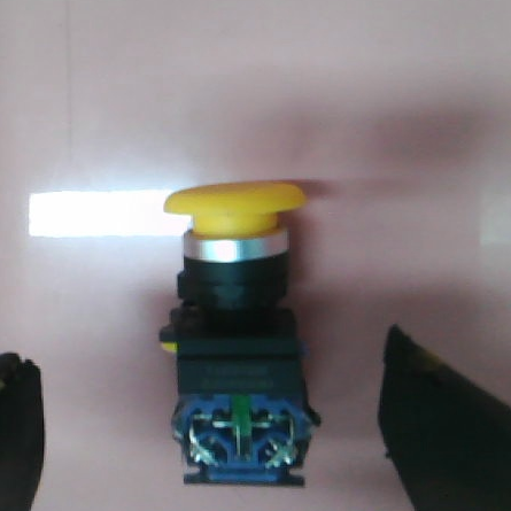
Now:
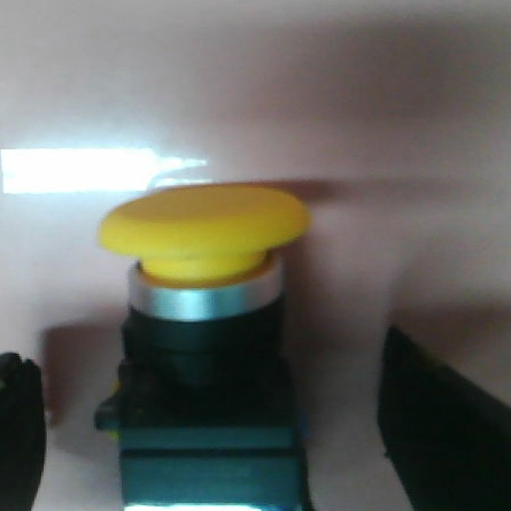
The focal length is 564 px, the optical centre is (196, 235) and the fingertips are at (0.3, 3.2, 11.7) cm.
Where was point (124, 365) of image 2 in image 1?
[176, 308]
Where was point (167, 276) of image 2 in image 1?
[210, 233]
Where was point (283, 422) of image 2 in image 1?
[289, 335]
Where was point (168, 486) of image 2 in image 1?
[209, 381]
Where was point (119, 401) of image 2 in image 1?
[174, 327]
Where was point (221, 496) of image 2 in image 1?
[246, 389]
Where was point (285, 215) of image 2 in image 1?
[290, 193]
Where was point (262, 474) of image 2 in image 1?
[275, 372]
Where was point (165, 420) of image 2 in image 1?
[208, 334]
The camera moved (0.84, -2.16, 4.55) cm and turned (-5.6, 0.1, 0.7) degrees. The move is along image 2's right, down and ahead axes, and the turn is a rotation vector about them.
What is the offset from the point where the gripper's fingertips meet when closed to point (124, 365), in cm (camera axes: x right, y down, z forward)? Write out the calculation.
In image 1: (176, 308)
Lens distortion: small
Corrected for the turn = (176, 308) rotated by (5.6, -0.1, -0.7) degrees = (176, 253)
Shift in y = 253 - 365 = -112 px
Pixels from centre = 253 - 235 = 18 px
Depth = (focal length × move down - pixels from centre × move ahead) / shift = (564 × (-2.16) - 18 × 4.55) / (-112) = (-1218.24 - 81.9) / (-112) = -1300.14 / (-112) = 11.6 cm
Right of the camera = (x - centre x) × depth / focal length = (124 - 196) × 11.6 / 564 = -1.5 cm
Down from the camera = (y - centre y) × depth / focal length = (365 - 235) × 11.6 / 564 = 2.7 cm
Offset = (right, down, depth) - fingertips = (-1.5, 2.7, 11.6) - (0.3, 3.2, 11.7) = (-1.8, -0.5, -0.1) cm
Would closing now pinch that exact spot? yes
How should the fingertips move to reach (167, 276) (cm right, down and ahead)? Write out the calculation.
In image 1: (210, 233)
Lens distortion: small
Corrected for the turn = (210, 233) rotated by (5.6, -0.1, -0.7) degrees = (209, 178)
Shift in y = 178 - 276 = -98 px
Pixels from centre = 178 - 235 = -57 px
Depth = (focal length × move down - pixels from centre × move ahead) / shift = (564 × (-2.16) - (-57) × 4.55) / (-98) = (-1218.24 - (-259.35)) / (-98) = -958.89 / (-98) = 9.8 cm
Right of the camera = (x - centre x) × depth / focal length = (167 - 196) × 9.8 / 564 = -0.5 cm
Down from the camera = (y - centre y) × depth / focal length = (276 - 235) × 9.8 / 564 = 0.7 cm
Offset = (right, down, depth) - fingertips = (-0.5, 0.7, 9.8) - (0.3, 3.2, 11.7) = (-0.8, -2.5, -1.9) cm
Would closing now pinch that exact spot? no
